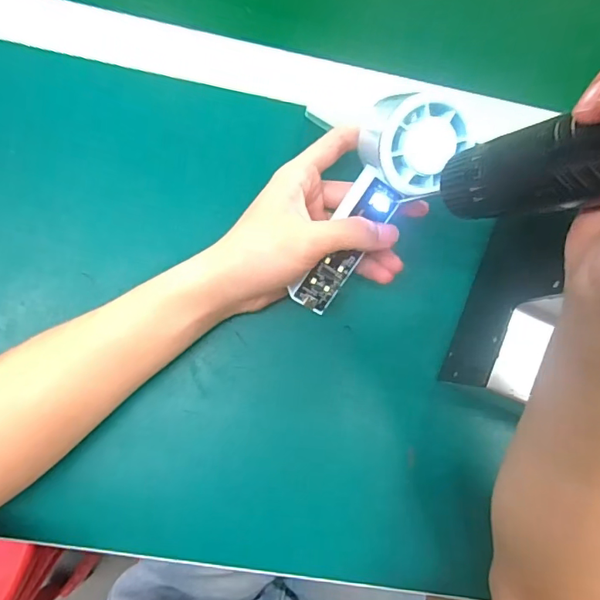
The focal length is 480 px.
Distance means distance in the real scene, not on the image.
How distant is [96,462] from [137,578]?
24.9cm

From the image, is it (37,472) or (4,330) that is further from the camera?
(4,330)

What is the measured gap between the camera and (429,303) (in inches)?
14.64

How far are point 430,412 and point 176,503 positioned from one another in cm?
19.5

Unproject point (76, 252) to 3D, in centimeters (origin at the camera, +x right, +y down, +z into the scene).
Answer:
(-16.3, -3.5, 35.5)

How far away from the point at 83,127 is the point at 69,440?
0.230 meters

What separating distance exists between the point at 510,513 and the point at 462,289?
0.163 m

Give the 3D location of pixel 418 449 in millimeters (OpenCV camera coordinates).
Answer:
(90, 113, 361)

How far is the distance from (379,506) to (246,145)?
0.958 ft

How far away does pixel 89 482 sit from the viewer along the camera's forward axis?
320mm

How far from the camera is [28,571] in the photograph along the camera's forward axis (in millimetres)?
599

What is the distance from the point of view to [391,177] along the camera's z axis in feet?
0.954

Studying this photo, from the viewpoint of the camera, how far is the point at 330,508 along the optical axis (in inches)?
13.92

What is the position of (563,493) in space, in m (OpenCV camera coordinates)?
(0.128, 0.094, 0.232)

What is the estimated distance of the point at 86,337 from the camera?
29.1cm

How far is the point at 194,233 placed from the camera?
14.28 inches

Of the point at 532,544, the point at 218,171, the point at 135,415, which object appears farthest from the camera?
the point at 218,171

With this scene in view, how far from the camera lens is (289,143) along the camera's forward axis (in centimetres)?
37.6

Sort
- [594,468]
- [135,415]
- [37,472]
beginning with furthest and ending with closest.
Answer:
1. [135,415]
2. [37,472]
3. [594,468]

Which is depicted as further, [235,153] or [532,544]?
[235,153]

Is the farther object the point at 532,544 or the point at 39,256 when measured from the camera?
the point at 39,256

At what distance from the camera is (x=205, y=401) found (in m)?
0.350

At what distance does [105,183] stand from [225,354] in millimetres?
155
